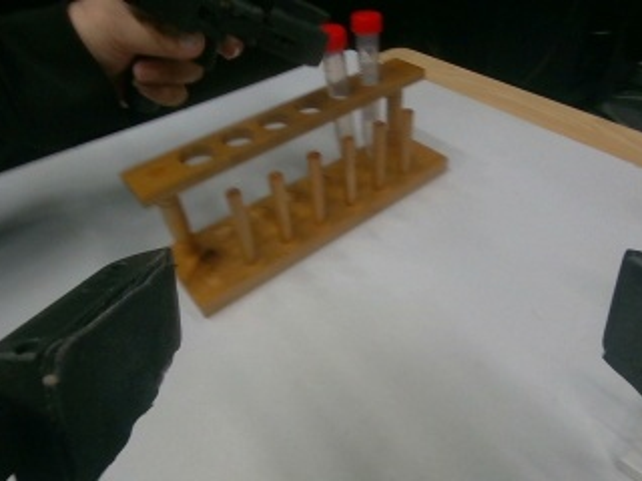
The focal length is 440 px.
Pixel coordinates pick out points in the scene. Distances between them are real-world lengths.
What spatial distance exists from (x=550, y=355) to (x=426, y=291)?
8.4 cm

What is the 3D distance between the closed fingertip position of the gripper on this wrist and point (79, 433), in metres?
0.073

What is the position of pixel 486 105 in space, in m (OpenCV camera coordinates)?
(0.182, -0.148, 0.467)

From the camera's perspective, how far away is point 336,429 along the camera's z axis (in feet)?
0.756

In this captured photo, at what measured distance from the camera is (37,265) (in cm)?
34.8

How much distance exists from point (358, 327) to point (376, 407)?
0.054m

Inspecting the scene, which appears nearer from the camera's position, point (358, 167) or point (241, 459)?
point (241, 459)

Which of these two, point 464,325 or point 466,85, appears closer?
point 464,325

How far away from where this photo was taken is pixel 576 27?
51.60 inches

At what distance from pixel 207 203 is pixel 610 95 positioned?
178.1 centimetres

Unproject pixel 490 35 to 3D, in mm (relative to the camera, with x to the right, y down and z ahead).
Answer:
(558, -676, 1395)

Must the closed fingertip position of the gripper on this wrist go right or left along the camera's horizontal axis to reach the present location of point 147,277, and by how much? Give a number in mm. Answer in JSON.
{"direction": "left", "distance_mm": 46}

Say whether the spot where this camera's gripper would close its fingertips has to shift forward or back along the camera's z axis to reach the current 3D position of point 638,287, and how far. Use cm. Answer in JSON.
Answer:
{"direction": "back", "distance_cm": 3.6}

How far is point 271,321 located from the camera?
0.287 m

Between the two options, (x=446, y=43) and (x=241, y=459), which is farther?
(x=446, y=43)

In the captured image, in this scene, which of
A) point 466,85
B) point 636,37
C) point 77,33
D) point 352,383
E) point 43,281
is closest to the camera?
point 352,383

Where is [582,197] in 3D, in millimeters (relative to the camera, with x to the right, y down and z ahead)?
(214, -35, 342)

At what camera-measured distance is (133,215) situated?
1.264 ft

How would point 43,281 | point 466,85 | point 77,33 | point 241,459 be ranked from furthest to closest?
point 466,85 → point 43,281 → point 77,33 → point 241,459

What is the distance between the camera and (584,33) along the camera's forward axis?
133.6cm

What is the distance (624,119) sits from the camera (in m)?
1.535

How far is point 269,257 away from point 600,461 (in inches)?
8.79

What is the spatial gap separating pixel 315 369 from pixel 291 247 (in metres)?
0.092

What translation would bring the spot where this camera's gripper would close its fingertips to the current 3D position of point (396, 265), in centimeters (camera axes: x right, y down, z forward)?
(3.9, 1.2, 20.0)

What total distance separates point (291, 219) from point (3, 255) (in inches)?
9.17

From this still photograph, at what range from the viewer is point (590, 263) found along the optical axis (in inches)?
11.55

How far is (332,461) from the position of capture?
218 mm
